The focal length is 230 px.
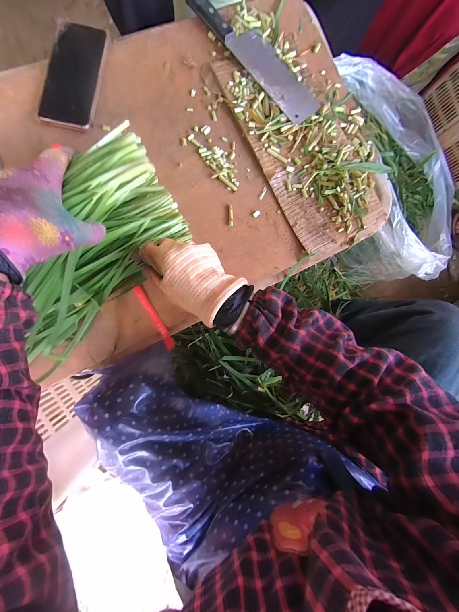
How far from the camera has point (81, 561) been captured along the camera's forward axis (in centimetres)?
73.8

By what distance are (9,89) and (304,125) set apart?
46.3 centimetres

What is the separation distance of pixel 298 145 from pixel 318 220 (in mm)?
129

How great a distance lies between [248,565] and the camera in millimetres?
192

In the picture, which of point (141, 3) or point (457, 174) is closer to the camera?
point (141, 3)

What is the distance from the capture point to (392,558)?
17.2 cm

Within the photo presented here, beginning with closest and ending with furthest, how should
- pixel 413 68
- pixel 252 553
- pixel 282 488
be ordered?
pixel 252 553
pixel 282 488
pixel 413 68

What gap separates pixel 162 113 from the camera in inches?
14.55

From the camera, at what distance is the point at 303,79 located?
390 mm

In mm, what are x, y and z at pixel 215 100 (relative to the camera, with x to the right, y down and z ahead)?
(-23, -340, 375)

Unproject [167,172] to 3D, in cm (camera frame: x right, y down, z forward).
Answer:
(-9.9, -21.2, 36.0)

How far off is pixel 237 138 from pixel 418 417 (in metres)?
0.441

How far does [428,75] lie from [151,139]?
0.920 m

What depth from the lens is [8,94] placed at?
1.128 feet

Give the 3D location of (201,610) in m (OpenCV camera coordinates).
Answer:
(-0.021, 0.226, 0.169)

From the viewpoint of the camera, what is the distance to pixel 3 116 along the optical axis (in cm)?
33.7

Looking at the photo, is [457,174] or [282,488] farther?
[457,174]

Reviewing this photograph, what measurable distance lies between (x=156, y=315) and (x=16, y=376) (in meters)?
0.182

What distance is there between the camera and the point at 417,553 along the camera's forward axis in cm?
16.0

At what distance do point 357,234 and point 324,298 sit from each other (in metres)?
0.150

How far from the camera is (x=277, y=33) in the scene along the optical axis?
0.391 meters

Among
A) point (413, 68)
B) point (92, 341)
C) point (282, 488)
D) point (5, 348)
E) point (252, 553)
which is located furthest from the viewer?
point (413, 68)

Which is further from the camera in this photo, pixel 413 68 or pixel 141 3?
pixel 413 68
